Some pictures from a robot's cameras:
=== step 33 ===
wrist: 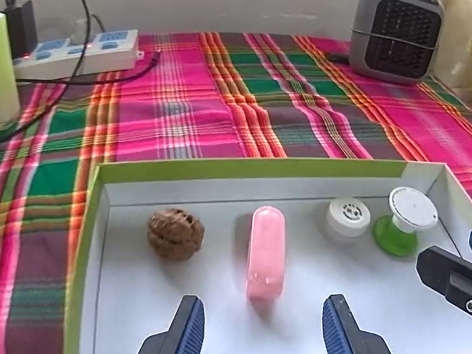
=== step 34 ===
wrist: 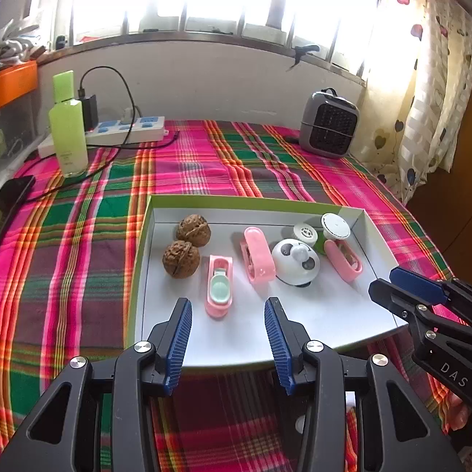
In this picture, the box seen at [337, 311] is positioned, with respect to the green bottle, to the right.
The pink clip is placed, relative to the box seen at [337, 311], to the left in this shot.
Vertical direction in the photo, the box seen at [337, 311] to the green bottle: up.
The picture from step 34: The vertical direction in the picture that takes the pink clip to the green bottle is up.
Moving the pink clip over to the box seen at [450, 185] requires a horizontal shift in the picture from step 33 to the right.
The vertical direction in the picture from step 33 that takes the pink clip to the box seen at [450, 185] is up.
